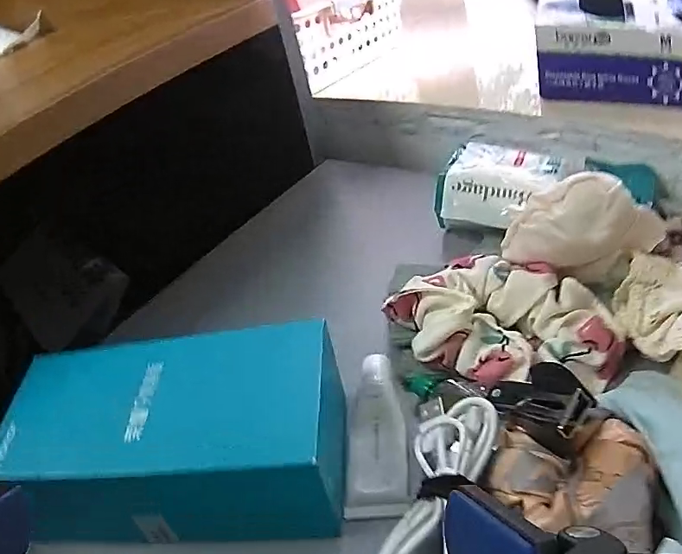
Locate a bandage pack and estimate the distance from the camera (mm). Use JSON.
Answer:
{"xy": [488, 187], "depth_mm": 414}

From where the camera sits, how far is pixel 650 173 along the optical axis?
42.4cm

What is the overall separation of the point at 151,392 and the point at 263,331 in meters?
0.060

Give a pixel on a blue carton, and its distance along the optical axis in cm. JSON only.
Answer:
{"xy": [610, 59], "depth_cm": 44.8}

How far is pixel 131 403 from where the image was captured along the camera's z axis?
0.921 feet

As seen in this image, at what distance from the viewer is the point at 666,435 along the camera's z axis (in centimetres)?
24.7

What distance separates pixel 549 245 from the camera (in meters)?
0.327

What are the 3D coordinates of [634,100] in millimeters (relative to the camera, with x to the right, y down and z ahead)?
(232, -140, 458)

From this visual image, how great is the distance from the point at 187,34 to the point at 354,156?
0.667 feet

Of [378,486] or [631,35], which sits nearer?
[378,486]

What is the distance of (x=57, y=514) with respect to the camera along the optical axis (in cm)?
26.9

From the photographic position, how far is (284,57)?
0.515 m

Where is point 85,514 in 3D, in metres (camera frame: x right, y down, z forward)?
(-0.116, 0.109, 0.266)

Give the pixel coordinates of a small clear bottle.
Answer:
(377, 440)

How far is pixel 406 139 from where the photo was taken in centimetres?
54.7

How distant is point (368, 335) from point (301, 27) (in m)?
0.306

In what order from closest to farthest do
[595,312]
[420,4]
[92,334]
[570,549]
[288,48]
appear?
[570,549] → [595,312] → [92,334] → [288,48] → [420,4]

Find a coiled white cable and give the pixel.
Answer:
[420,535]

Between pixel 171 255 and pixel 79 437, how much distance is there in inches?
8.47

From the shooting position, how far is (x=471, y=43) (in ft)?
2.153

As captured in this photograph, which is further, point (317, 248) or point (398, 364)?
point (317, 248)

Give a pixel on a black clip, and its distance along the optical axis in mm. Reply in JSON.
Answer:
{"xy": [551, 397], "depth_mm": 251}
